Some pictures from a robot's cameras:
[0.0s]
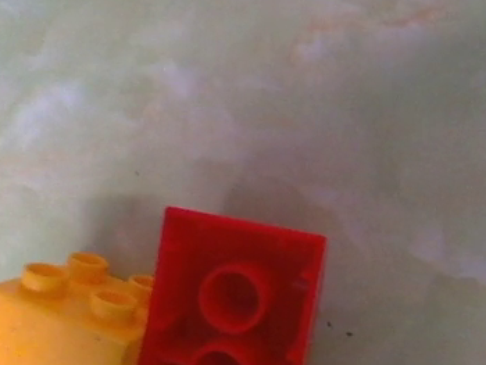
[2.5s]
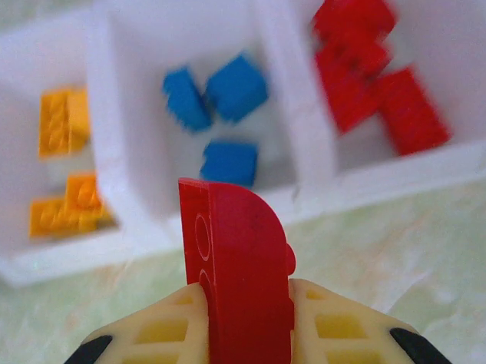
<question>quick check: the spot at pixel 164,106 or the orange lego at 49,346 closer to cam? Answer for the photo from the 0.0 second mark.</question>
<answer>the orange lego at 49,346</answer>
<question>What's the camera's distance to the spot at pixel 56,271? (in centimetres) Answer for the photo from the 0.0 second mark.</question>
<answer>11.3 cm</answer>
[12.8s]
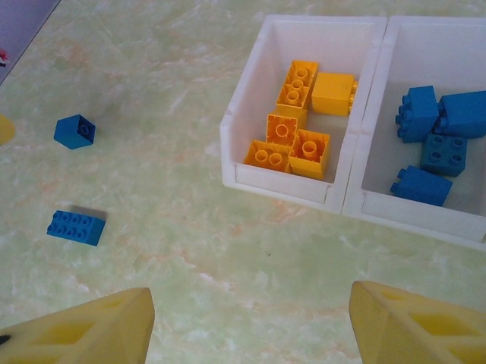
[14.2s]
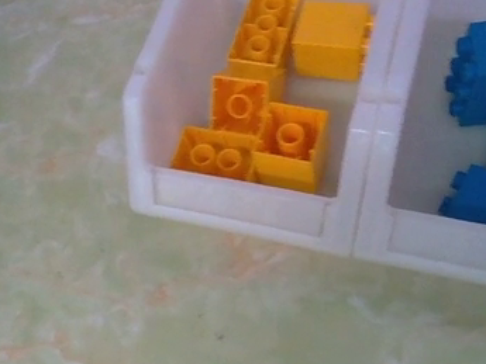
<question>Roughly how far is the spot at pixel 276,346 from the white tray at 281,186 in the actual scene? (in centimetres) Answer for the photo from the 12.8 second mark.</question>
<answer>14.5 cm</answer>
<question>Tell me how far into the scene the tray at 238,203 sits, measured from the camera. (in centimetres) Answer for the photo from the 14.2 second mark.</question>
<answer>27.8 cm</answer>
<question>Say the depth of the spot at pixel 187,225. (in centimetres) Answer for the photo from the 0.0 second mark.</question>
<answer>10.7 cm</answer>
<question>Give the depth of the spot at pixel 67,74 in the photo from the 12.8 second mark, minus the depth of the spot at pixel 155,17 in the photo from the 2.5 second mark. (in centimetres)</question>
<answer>28.2 cm</answer>
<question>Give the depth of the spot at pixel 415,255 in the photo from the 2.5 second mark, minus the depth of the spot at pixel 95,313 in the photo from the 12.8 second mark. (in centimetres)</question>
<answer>14.3 cm</answer>
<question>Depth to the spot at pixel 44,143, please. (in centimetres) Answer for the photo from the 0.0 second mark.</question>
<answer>13.9 cm</answer>
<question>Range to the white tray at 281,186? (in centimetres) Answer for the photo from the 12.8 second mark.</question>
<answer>28.0 cm</answer>
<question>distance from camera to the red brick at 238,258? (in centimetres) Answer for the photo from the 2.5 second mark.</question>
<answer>6.9 cm</answer>
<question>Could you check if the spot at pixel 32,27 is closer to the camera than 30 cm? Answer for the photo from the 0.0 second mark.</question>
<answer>yes</answer>
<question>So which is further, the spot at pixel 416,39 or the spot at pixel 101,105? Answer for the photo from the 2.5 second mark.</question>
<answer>the spot at pixel 416,39</answer>
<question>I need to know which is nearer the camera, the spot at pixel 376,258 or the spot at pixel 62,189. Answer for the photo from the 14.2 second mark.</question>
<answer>the spot at pixel 376,258</answer>
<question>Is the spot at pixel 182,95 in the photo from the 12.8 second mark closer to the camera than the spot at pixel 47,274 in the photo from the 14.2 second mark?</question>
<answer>no</answer>
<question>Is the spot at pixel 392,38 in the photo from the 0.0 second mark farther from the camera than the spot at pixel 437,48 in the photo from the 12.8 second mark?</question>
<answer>no</answer>
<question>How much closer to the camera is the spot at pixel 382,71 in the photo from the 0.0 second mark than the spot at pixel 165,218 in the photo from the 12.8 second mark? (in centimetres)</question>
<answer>22.8 cm</answer>
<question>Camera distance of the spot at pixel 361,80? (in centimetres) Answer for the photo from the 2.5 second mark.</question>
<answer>22.5 cm</answer>
